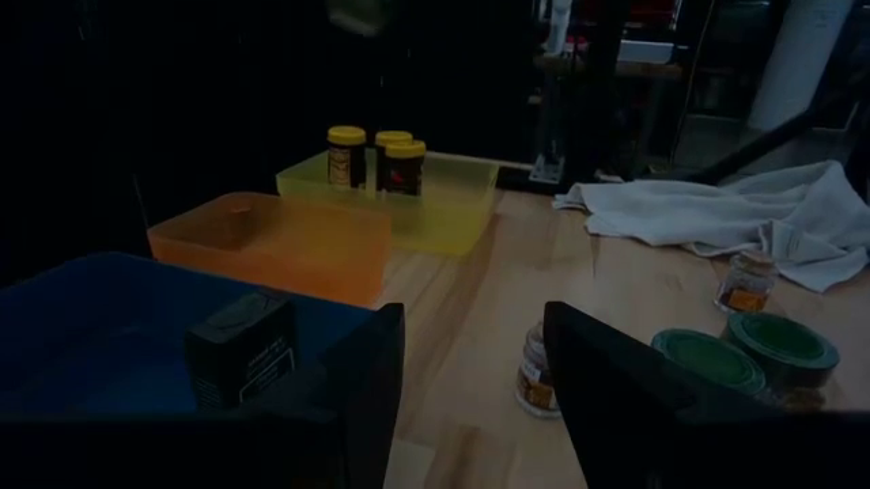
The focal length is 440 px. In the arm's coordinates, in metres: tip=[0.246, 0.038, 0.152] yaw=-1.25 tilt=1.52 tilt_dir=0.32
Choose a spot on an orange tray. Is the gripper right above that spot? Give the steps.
Orange tray: at (272, 245)
Where the gripper would land: below the picture
Gap right in the picture ~ -0.190 m
Gap up in the picture ~ 0.364 m
Picture right, in the arm's axes = (cos(yaw), sin(yaw)) = (cos(-1.25), sin(-1.25)) = (0.315, -0.949)
Picture up, in the arm's axes = (-sin(yaw), cos(yaw)) = (0.949, 0.315)
Move = gap right * picture right + gap up * picture up = -0.190 * (0.315, -0.949) + 0.364 * (0.949, 0.315) = (0.286, 0.295) m
New position = tip + move = (0.246, 0.038) + (0.286, 0.295) = (0.532, 0.333) m
Distance to move = sqrt(0.286**2 + 0.295**2) = 0.411 m
Lined up (within 0.02 m)? 0.411 >= 0.02, so no
